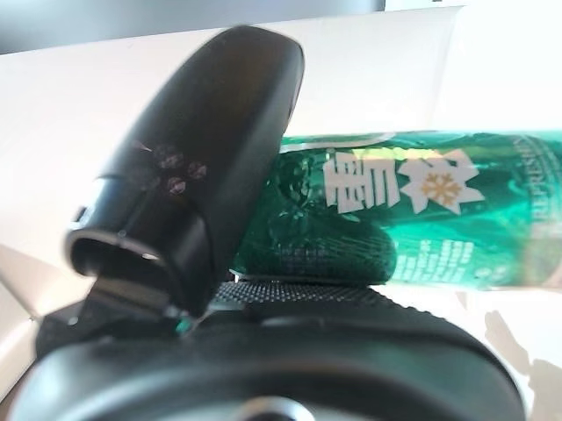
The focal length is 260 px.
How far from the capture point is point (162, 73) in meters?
0.284

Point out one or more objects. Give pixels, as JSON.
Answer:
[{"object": "can", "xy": [457, 206]}]

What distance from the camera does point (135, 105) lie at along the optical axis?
0.306 m
